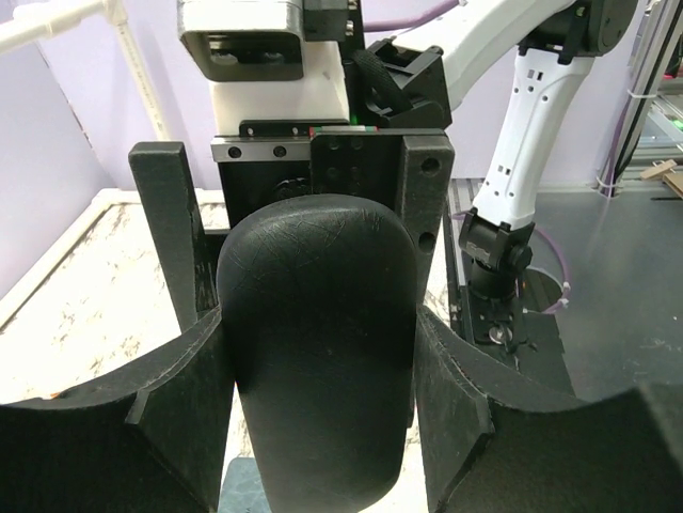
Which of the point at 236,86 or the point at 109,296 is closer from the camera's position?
the point at 236,86

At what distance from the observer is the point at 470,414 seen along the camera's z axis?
0.078 metres

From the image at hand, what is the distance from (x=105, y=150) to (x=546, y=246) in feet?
2.973

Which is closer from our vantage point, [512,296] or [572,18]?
[572,18]

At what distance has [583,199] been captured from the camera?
30.75 inches

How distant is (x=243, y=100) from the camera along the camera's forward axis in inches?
6.83

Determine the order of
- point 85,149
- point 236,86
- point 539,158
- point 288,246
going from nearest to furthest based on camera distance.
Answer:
point 288,246 < point 236,86 < point 539,158 < point 85,149

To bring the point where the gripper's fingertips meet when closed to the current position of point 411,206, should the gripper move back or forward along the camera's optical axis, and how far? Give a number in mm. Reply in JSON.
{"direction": "forward", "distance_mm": 30}

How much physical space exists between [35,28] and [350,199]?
1.957 feet

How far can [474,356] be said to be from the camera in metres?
0.096

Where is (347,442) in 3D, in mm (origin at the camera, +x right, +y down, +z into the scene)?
(1, 61, 141)

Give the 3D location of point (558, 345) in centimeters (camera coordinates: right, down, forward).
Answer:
(28.4, 11.2, 55.2)

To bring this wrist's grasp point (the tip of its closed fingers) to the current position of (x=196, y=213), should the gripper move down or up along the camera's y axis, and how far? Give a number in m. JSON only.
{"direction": "up", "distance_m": 0.039}

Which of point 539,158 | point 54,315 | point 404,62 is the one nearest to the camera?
point 404,62

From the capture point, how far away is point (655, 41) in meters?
0.627

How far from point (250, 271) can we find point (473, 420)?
0.222ft

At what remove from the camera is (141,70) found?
0.700 meters

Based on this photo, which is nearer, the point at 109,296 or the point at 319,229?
the point at 319,229

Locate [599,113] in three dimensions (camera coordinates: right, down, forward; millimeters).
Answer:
(445, -259, 725)

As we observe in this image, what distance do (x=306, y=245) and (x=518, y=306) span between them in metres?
0.553

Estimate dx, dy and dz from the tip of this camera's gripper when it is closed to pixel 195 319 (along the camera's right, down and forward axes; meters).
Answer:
(-0.057, 0.006, 0.029)

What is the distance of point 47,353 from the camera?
0.620 m

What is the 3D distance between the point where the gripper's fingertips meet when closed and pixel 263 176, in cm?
8.3

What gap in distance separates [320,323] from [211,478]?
0.051 metres

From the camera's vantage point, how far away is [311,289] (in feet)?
0.383

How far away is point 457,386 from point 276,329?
2.20 inches

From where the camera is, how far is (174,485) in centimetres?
8.9
